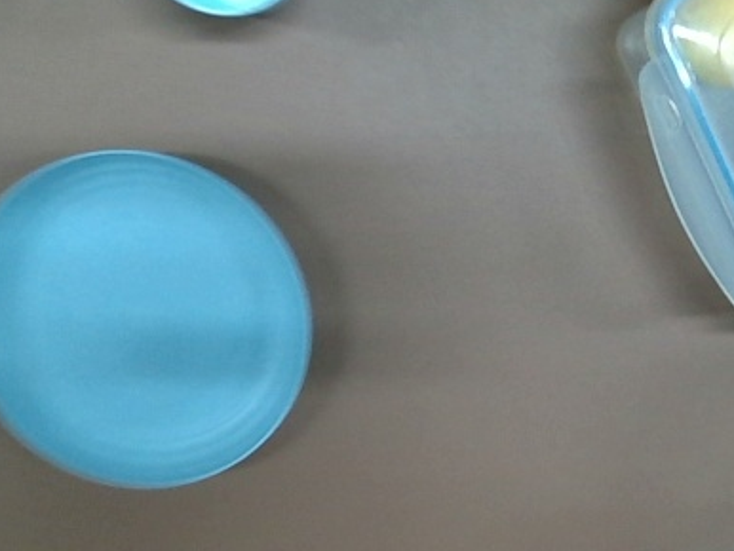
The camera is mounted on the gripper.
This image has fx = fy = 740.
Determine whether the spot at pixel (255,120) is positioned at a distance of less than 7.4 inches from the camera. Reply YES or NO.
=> NO
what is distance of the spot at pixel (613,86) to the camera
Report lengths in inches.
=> 16.5 inches
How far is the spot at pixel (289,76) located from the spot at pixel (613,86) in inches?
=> 7.0 inches
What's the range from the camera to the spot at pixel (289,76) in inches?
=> 16.3 inches
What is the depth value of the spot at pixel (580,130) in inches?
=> 16.6 inches
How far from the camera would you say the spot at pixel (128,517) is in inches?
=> 18.4 inches
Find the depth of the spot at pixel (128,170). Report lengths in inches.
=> 16.4 inches
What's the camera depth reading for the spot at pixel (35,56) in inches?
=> 16.0 inches
